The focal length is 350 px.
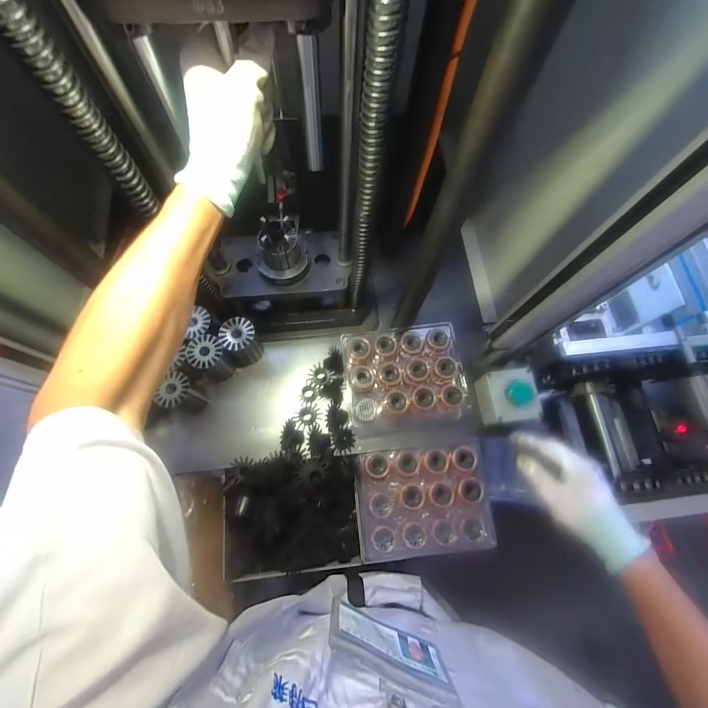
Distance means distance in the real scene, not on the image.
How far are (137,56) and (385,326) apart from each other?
48.4 centimetres

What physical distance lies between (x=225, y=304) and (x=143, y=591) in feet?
1.483

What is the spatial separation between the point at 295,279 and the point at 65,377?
332 millimetres

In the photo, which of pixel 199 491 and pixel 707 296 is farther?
pixel 707 296

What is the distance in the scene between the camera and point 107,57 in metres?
0.263

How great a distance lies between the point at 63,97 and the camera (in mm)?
243

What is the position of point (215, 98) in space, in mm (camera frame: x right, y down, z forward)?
(-107, -197, 270)

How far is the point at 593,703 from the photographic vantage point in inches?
11.19

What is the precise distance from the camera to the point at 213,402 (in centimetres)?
59.1

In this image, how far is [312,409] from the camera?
58.1 cm

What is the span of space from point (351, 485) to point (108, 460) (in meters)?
0.401

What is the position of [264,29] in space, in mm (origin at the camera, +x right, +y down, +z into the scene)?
(-67, -241, 260)

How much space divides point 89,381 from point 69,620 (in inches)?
5.35

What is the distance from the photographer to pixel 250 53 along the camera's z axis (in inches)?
10.34

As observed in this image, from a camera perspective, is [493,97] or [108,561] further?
[493,97]

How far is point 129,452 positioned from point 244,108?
0.266m

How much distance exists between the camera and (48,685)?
14.7 cm

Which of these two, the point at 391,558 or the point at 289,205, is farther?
the point at 289,205

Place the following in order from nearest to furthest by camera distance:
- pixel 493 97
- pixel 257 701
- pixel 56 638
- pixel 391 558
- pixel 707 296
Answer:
pixel 56 638 < pixel 257 701 < pixel 493 97 < pixel 391 558 < pixel 707 296

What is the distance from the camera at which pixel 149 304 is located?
0.859 ft

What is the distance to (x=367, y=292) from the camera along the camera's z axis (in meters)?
0.634

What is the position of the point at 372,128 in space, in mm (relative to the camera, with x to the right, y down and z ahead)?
(16, -189, 294)

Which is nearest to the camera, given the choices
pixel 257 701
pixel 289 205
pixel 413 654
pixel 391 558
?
pixel 257 701
